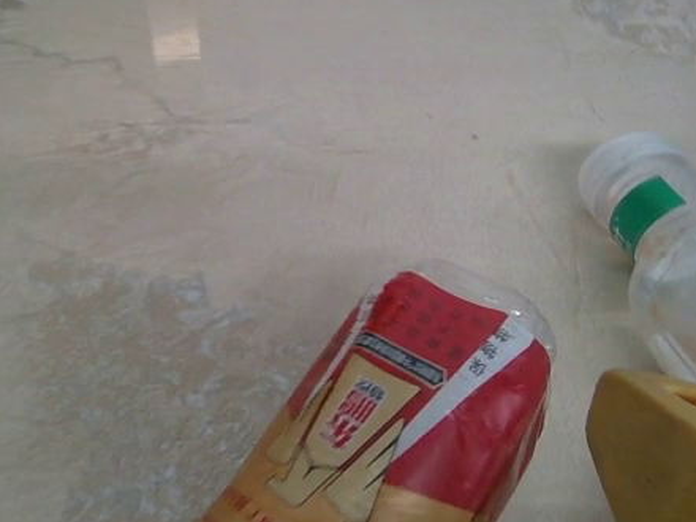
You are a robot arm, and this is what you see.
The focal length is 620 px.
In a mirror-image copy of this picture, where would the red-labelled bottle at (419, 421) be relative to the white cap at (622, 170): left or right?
right
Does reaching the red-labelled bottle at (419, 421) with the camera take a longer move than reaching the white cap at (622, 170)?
no
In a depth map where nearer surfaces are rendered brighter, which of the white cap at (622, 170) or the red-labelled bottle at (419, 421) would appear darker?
the white cap
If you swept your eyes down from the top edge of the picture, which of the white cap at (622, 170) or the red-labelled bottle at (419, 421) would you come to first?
the white cap
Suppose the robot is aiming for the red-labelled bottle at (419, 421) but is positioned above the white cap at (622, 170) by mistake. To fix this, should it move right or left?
left
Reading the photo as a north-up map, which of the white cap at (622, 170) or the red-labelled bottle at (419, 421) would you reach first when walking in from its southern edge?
the red-labelled bottle
